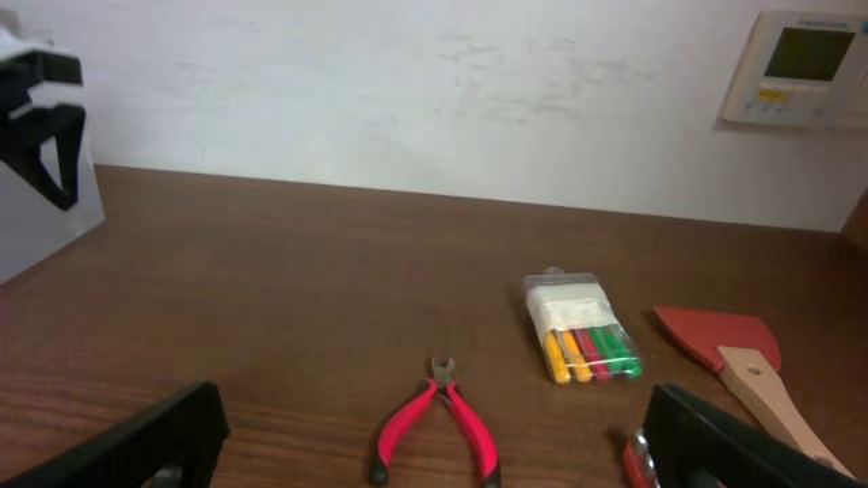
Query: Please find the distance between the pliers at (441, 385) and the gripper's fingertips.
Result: 22.5 cm in a straight line.
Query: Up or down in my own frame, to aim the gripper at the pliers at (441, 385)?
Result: Shift down.
